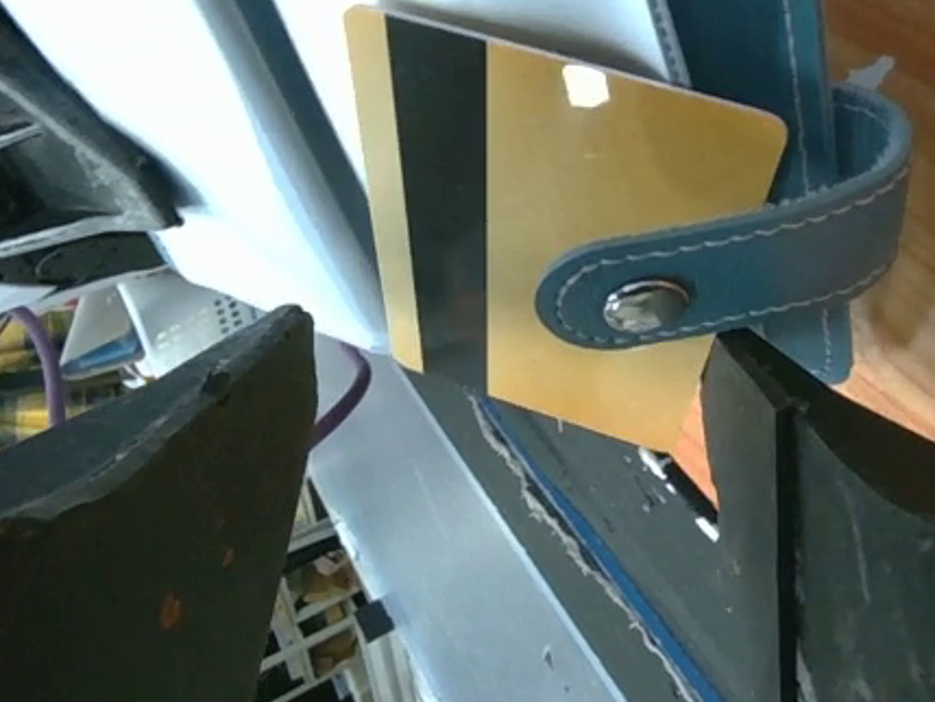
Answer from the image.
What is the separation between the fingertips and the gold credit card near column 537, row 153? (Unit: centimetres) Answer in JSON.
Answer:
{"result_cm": 4.3}
